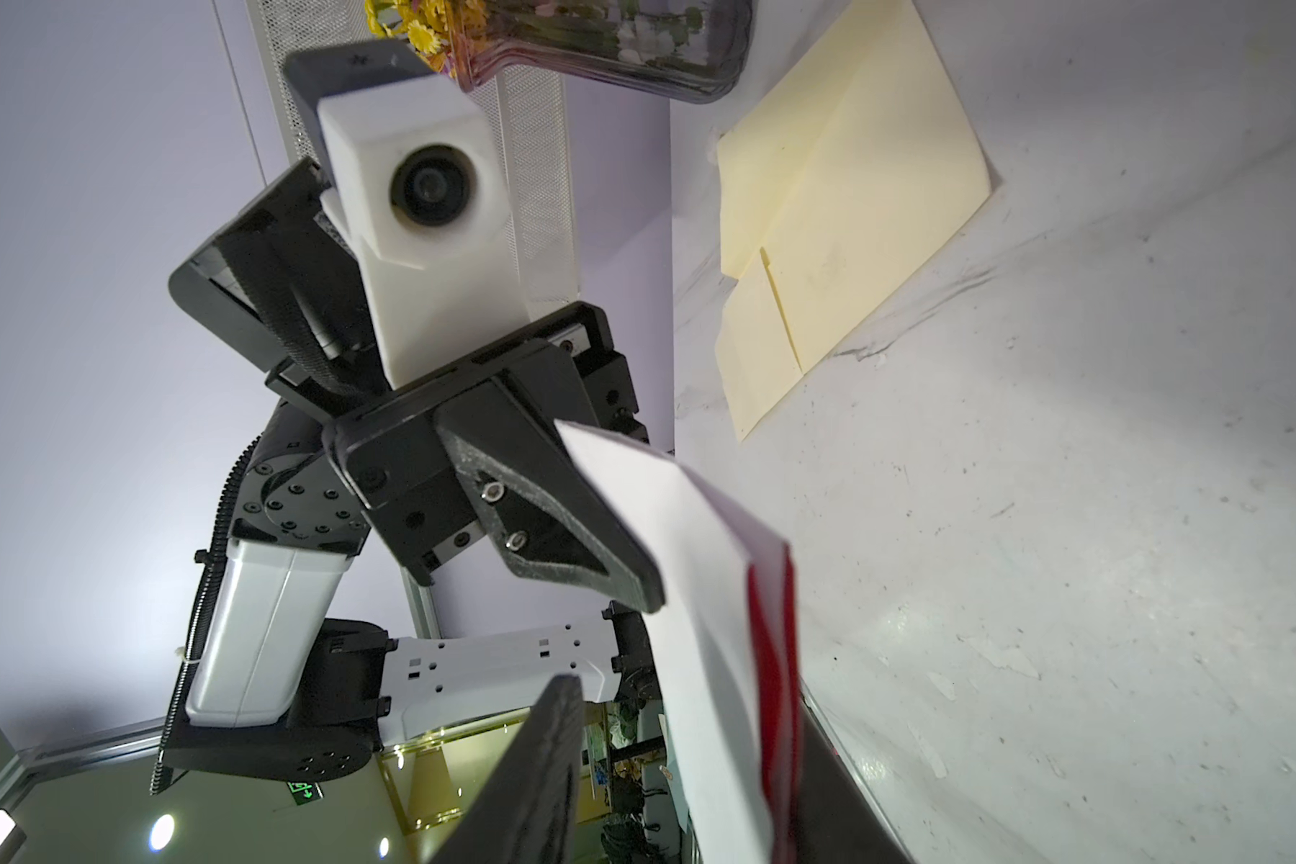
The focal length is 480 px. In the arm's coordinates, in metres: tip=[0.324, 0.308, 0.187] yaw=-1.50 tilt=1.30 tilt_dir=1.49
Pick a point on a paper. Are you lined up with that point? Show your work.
Paper: at (853, 163)
Where the gripper would land, going straight down: (1249, 560)
Offset right in the picture ≈ -0.194 m
Offset up in the picture ≈ 0.122 m
Picture right, in the arm's axes = (cos(yaw), sin(yaw)) = (cos(-1.50), sin(-1.50)) = (0.071, -0.997)
Picture up, in the arm's axes = (-sin(yaw), cos(yaw)) = (0.997, 0.071)
Move = offset right × picture right + offset up × picture up = -0.194 × (0.071, -0.997) + 0.122 × (0.997, 0.071) = (0.108, 0.202) m
Target = tip + move = (0.324, 0.308) + (0.108, 0.202) = (0.432, 0.510) m
Distance to move = √(0.108² + 0.202²) = 0.229 m
Lined up (within 0.02 m)? 0.229 ≥ 0.02, so no
